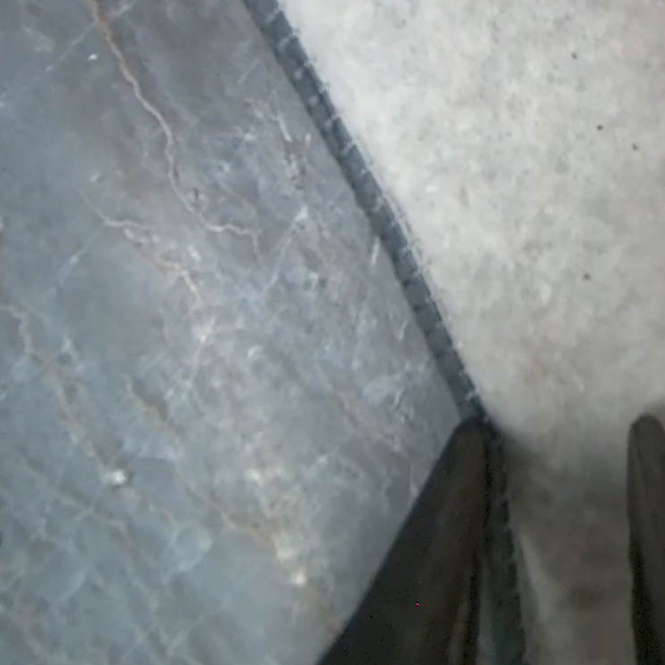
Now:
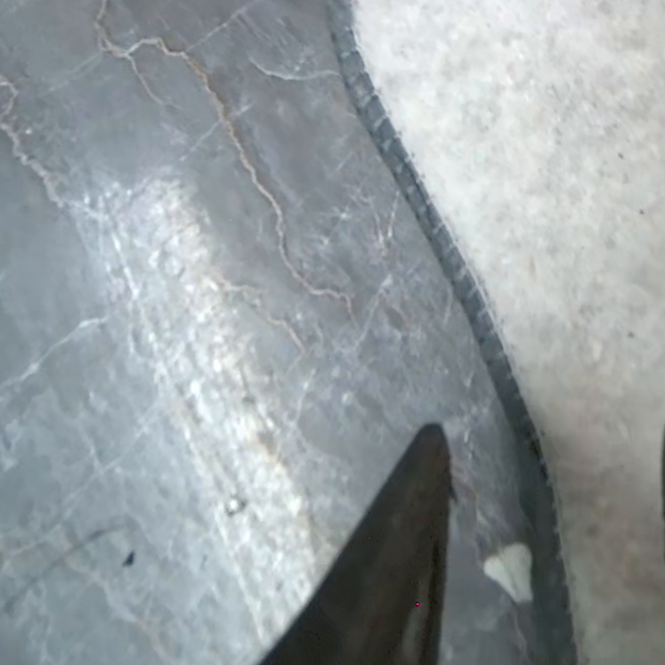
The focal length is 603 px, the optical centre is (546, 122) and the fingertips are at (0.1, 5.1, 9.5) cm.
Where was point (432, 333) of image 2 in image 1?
[356, 276]
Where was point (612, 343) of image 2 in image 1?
[564, 286]
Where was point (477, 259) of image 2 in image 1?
[396, 186]
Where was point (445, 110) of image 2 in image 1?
[351, 1]
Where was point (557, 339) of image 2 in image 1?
[496, 282]
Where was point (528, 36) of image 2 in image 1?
out of view
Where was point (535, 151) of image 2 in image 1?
[466, 52]
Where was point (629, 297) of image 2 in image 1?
[585, 232]
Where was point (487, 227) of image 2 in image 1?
[407, 147]
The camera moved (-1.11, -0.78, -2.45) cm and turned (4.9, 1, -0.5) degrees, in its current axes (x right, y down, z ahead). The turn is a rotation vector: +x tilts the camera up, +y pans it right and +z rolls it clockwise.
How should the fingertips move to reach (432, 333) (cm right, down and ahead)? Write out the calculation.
In image 1: (356, 276)
Lens distortion: small
With the camera's turn undone = (356, 276) rotated by (-4.9, -1, 0.5) degrees = (338, 332)
Disparity in x = 338 - 432 = -94 px
Pixels from centre = 338 - 546 = -208 px
Depth = (focal length × move right - pixels from centre × move ahead) / disparity = (603 × (-1.11) - (-208) × (-2.45)) / (-94) = (-669.33 - 509.6) / (-94) = -1178.93 / (-94) = 12.5 cm
Right of the camera ≈ -2.4 cm
Down from the camera ≈ 4.1 cm
Offset = (right, down, depth) - fingertips = (-2.4, 4.1, 12.5) - (0.1, 5.1, 9.5) = (-2.5, -1.0, 3.0) cm
Between the fingers? no
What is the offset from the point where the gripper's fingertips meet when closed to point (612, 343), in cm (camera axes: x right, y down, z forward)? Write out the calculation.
In image 1: (564, 286)
Lens distortion: small
With the camera's turn undone = (564, 286) rotated by (-4.9, -1, 0.5) degrees = (552, 343)
Disparity in x = 552 - 612 = -60 px
Pixels from centre = 552 - 546 = 6 px
Depth = (focal length × move right - pixels from centre × move ahead) / disparity = (603 × (-1.11) - 6 × (-2.45)) / (-60) = (-669.33 - (-14.7)) / (-60) = -654.63 / (-60) = 10.9 cm
Right of the camera ≈ 1.2 cm
Down from the camera ≈ 3.7 cm
Offset = (right, down, depth) - fingertips = (1.2, 3.7, 10.9) - (0.1, 5.1, 9.5) = (1.1, -1.4, 1.4) cm
Between the fingers? no
